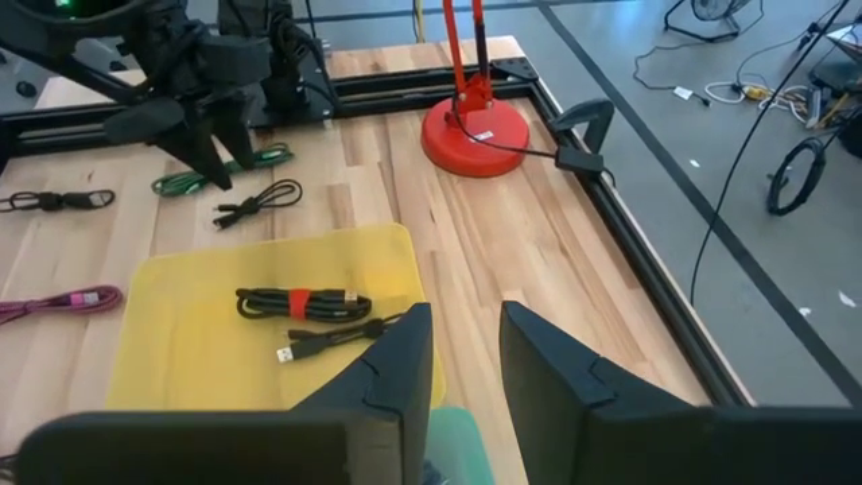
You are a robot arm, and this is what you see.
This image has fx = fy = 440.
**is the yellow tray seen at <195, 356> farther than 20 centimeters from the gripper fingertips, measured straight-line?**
Yes

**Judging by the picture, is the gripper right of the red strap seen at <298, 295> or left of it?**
Right

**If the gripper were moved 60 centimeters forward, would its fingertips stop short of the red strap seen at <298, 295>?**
No

